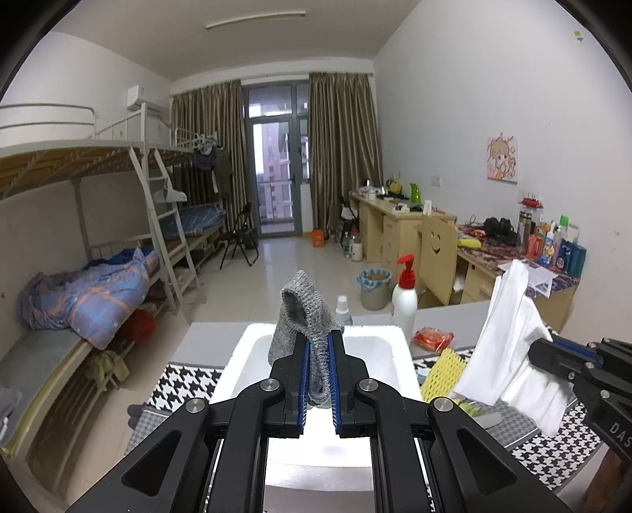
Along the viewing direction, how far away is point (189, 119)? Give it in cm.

291.0 cm.

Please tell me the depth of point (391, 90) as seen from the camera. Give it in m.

2.461 m.

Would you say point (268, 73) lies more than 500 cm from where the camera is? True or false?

False.

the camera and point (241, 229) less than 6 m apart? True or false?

True.

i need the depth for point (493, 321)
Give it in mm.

135 mm.

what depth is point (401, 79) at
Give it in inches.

84.1 in.

